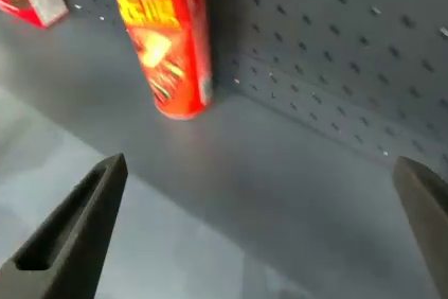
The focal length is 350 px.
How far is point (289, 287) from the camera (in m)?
0.29
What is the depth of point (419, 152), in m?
0.33
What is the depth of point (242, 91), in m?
0.41
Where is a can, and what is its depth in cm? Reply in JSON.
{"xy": [162, 11], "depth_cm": 28.7}
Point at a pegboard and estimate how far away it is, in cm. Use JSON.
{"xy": [400, 67], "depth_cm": 28.3}
